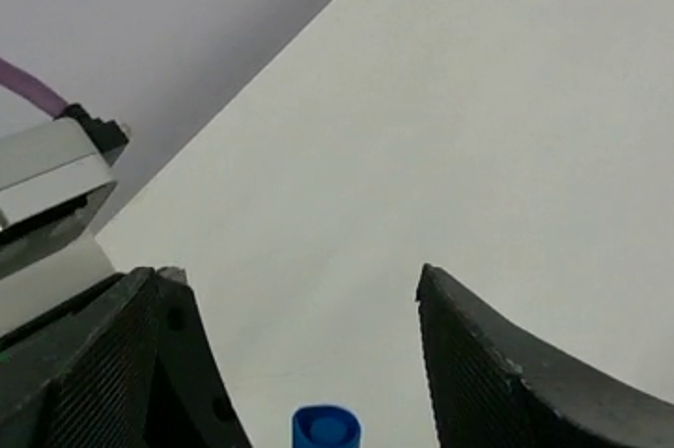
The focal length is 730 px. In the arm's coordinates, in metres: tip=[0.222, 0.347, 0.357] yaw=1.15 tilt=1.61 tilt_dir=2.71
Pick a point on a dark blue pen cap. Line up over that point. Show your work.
Dark blue pen cap: pixel (325, 432)
Spot straight below the gripper: below the image
Error right in the image ≈ -0.008 m
Error up in the image ≈ -0.012 m (measured in the arm's xy plane; from this camera angle, the point appears above the landing spot)
Image right, in the arm's axes = (cos(yaw), sin(yaw)) = (cos(1.15), sin(1.15)) = (0.408, 0.913)
Image up, in the arm's axes = (-sin(yaw), cos(yaw)) = (-0.913, 0.408)
Move = error right · image right + error up · image up = -0.008 · (0.408, 0.913) + (-0.012) · (-0.913, 0.408) = (0.008, -0.012) m
Target = tip + move = (0.222, 0.347) + (0.008, -0.012) = (0.230, 0.335) m
Length of the move = √(0.008² + (-0.012)²) = 0.014 m
Lined up already (within 0.02 m)? 0.014 < 0.02, so yes
